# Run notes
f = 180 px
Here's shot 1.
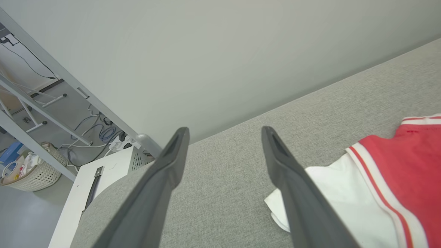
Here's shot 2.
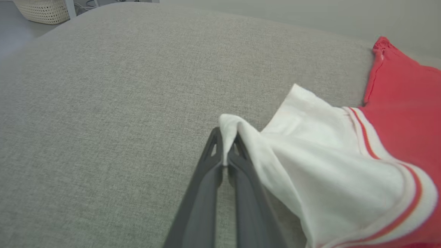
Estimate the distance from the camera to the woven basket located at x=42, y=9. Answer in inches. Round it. The camera is 36 in from the woven basket located at x=42, y=9.
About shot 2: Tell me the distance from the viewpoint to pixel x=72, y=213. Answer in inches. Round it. The depth is 5 in.
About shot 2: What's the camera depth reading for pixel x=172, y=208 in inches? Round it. Approximately 5 in.
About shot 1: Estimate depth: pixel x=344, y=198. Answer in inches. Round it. Roughly 7 in from the viewpoint.
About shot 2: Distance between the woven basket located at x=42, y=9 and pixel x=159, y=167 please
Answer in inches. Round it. About 54 in.
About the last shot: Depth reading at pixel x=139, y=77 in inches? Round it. Looks like 8 in.
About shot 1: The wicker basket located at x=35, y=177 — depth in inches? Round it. Its depth is about 36 in.
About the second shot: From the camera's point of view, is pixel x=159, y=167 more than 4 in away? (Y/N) Y
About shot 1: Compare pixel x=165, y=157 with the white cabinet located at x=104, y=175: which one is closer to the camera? Going with pixel x=165, y=157.
